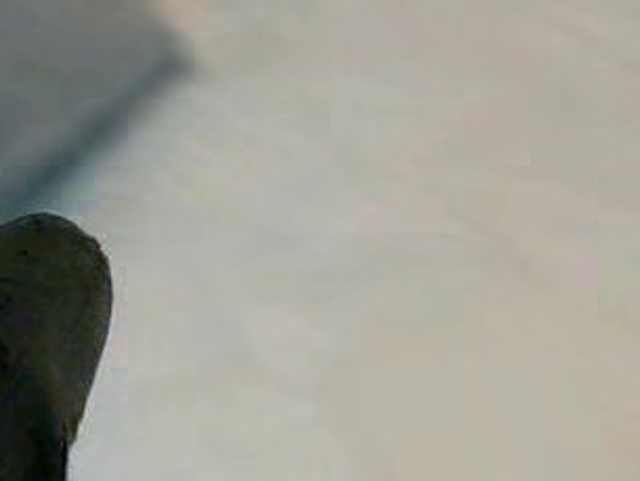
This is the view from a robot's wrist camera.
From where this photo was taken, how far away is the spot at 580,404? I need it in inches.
The depth is 11.5 in.
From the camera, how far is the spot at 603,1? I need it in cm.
Depth: 49.7 cm.
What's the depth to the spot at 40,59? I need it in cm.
The depth is 36.9 cm.
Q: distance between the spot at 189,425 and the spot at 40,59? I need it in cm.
It's about 17.5 cm.
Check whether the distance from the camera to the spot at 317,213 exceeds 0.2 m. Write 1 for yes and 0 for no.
1
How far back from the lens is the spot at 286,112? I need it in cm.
Roughly 44.2 cm from the viewpoint.
